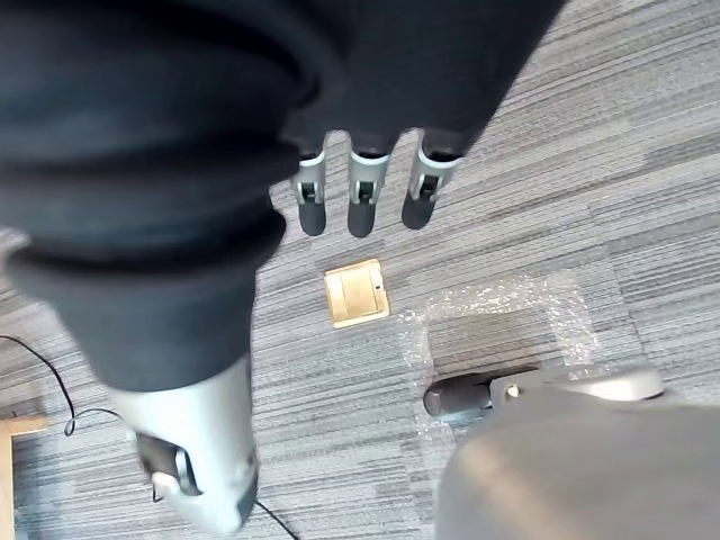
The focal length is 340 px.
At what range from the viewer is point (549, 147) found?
59.9 cm

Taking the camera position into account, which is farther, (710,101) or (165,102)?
(710,101)

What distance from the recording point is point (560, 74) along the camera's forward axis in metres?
0.618

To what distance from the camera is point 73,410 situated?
0.755 meters

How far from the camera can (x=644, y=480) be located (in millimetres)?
132

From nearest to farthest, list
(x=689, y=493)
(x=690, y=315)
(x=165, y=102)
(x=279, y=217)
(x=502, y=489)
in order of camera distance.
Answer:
(x=165, y=102)
(x=279, y=217)
(x=689, y=493)
(x=502, y=489)
(x=690, y=315)

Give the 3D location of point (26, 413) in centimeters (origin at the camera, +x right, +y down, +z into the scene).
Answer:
(-76.2, 30.6, 79.2)

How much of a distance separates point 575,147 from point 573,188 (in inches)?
2.95

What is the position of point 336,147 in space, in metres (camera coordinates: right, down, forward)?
(-0.026, -0.268, 0.670)

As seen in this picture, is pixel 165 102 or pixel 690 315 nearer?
pixel 165 102

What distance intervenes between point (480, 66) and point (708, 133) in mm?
762

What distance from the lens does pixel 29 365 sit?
0.819 metres

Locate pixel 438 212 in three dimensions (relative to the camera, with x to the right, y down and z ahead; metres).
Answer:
(0.163, -0.133, 0.631)

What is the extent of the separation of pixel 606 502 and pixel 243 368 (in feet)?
0.492

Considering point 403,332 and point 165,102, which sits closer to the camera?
point 165,102

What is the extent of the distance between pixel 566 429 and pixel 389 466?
0.403 meters

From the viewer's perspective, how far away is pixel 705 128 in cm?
53.9

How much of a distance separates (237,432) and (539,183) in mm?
668

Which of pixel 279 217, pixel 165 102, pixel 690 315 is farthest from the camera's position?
pixel 690 315

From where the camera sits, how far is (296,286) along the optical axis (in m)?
0.642

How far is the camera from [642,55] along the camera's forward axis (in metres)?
0.584

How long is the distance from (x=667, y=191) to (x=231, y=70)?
73.3 cm

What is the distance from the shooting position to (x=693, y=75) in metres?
0.556
